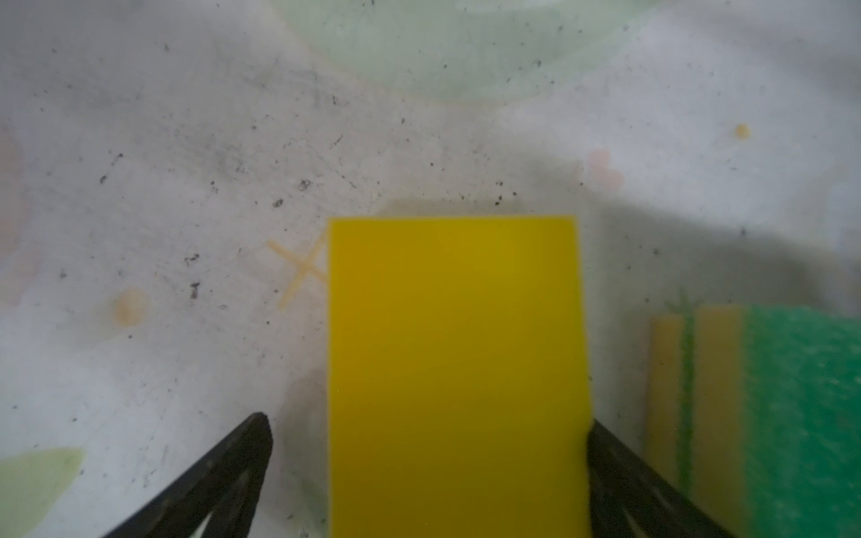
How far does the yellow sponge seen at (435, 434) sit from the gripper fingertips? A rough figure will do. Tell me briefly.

From the end effector fingertips to the yellow sponge seen at (435, 434) it is 2 cm.

